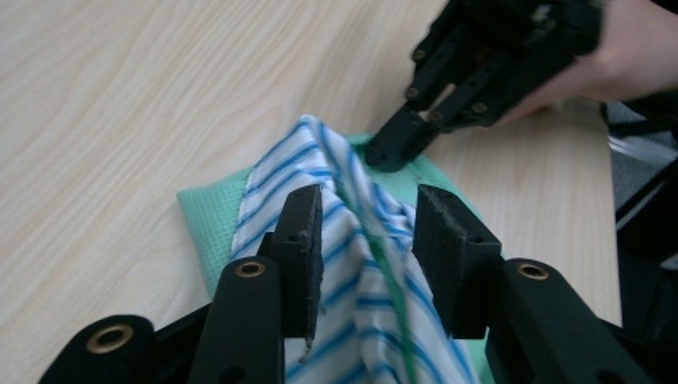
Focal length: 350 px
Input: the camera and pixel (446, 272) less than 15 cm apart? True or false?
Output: true
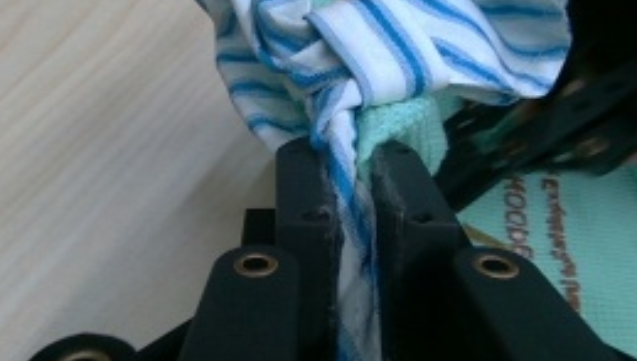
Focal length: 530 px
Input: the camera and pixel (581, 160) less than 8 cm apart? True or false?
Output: false
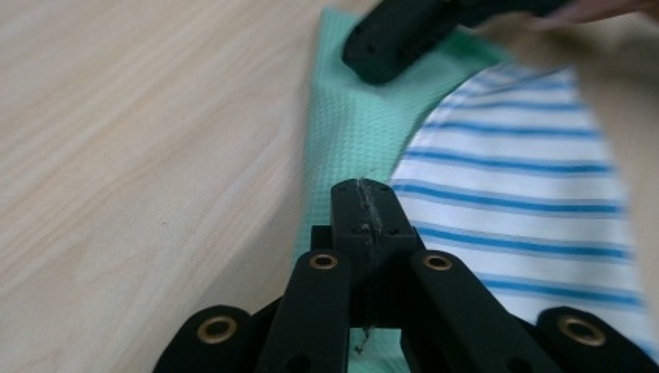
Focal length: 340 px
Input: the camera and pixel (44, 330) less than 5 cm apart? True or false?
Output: false
